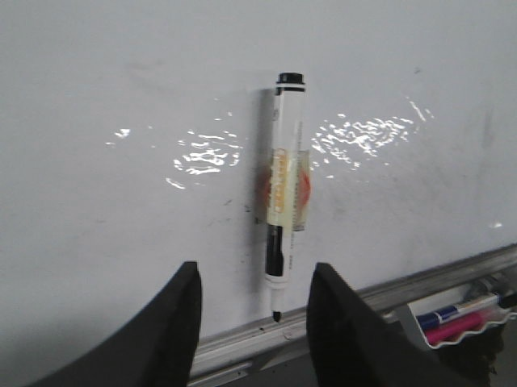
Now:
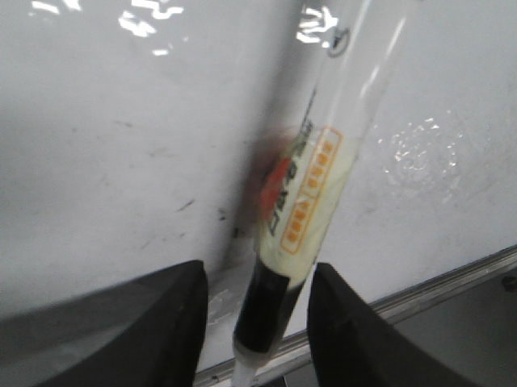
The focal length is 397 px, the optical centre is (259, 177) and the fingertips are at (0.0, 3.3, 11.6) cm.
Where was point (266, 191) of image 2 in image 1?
[265, 188]
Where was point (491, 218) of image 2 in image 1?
[452, 223]
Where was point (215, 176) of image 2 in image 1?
[239, 186]
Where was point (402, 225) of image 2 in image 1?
[371, 223]
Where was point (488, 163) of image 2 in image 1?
[424, 178]
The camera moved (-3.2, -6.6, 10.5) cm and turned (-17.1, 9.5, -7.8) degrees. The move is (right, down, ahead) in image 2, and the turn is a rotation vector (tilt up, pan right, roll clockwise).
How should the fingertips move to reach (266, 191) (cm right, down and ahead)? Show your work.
In image 1: (265, 188)
Lens distortion: small
Corrected for the turn = (265, 188) rotated by (17.1, -9.5, 7.8) degrees = (204, 62)
Parallax in y = 62 - 191 = -129 px
Pixels from centre = 62 - 177 = -115 px
Depth = (focal length × move down - pixels from centre × move ahead) / parallax = (397 × (-6.6) - (-115) × 10.5) / (-129) = (-2620.2 - (-1207.5)) / (-129) = -1412.7 / (-129) = 11.0 cm
Right of the camera = (x - centre x) × depth / focal length = (266 - 259) × 11.0 / 397 = 0.2 cm
Down from the camera = (y - centre y) × depth / focal length = (191 - 177) × 11.0 / 397 = 0.4 cm
From the fingertips = (right, down, depth) - fingertips = (0.2, 0.4, 11.0) - (0.0, 3.3, 11.6) = (0.2, -2.9, -0.6) cm
Is that point where the fingertips would close? no
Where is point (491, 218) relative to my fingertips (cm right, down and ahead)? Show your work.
In image 1: (452, 223)
Lens distortion: small
Corrected for the turn = (452, 223) rotated by (17.1, -9.5, 7.8) degrees = (377, 125)
Parallax in x = 377 - 491 = -114 px
Pixels from centre = 377 - 259 = 118 px
Depth = (focal length × move right - pixels from centre × move ahead) / parallax = (397 × (-3.2) - 118 × 10.5) / (-114) = (-1270.4 - 1239) / (-114) = -2509.4 / (-114) = 22.0 cm
Right of the camera ≈ 12.7 cm
Down from the camera ≈ 2.3 cm
From the fingertips = (right, down, depth) - fingertips = (12.7, 2.3, 22.0) - (0.0, 3.3, 11.6) = (12.7, -1.0, 10.4) cm
Is that point where the fingertips would close? no
